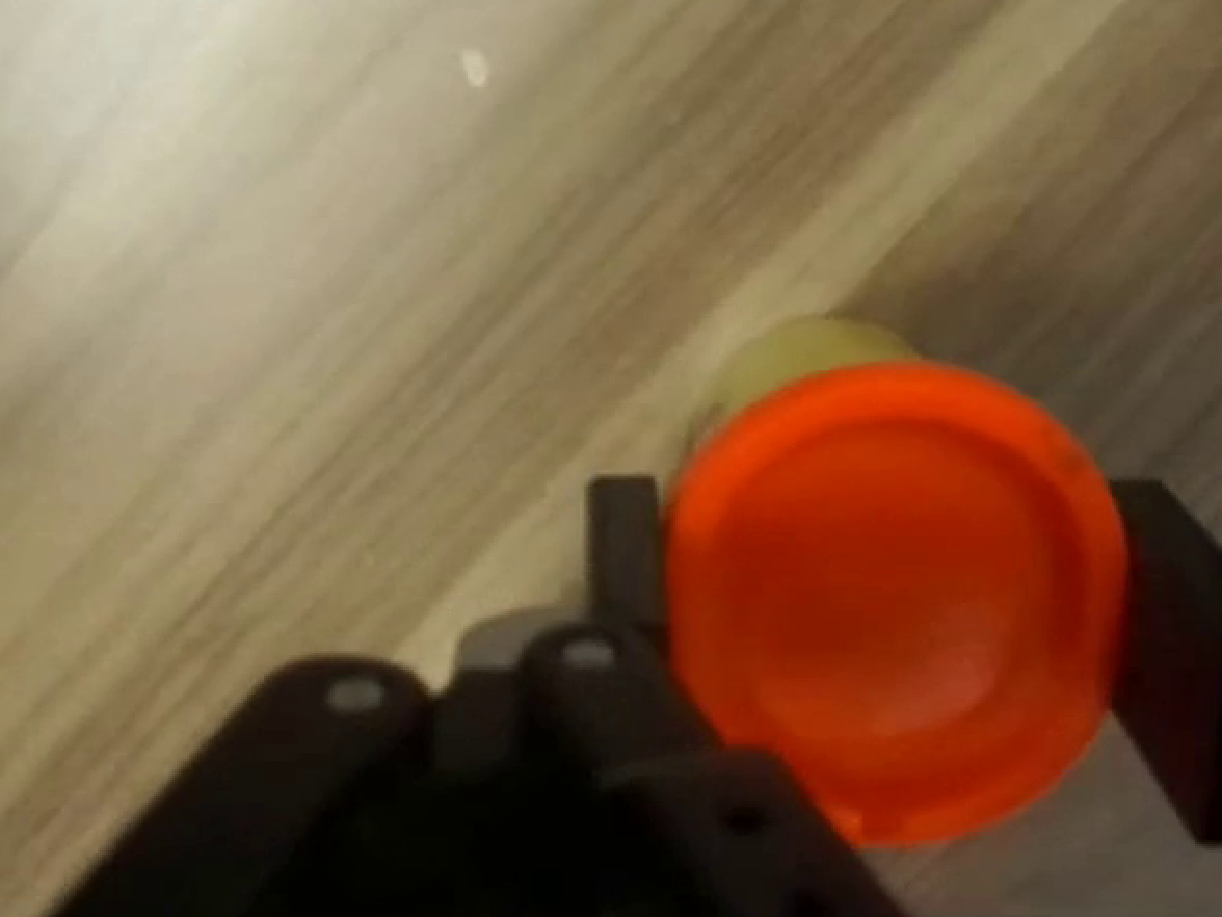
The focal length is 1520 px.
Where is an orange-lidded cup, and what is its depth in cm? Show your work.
Location: (896, 527)
Opposite edges: (671, 496), (1109, 693)
Apparent size = sqrt((1109 - 671)**2 + (693 - 496)**2) = 480 px
Real size ~ 5.0 cm
Depth = focal length * real size / apparent size = 1520 * 5.0 / 480 = 15.8 cm
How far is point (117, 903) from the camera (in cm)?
9.4
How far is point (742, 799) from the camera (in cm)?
9.8
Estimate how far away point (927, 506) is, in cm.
15.8
